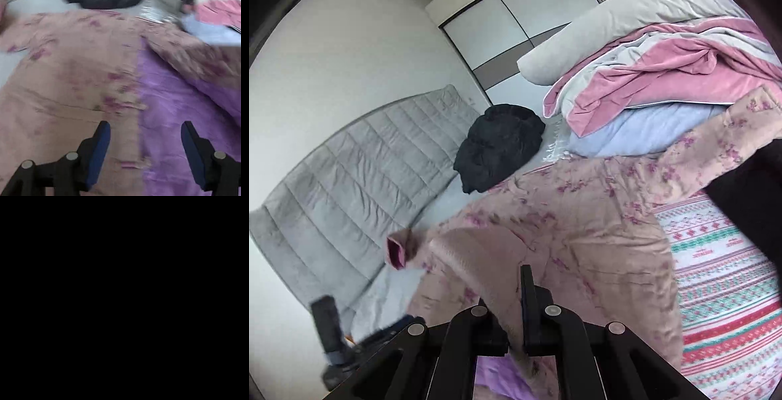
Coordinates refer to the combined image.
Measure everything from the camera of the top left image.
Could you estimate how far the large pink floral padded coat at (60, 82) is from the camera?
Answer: 258 millimetres
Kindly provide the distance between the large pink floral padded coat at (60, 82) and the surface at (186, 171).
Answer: 247 millimetres
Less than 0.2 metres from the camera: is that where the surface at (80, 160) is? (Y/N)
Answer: Y
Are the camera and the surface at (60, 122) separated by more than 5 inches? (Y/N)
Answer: Y
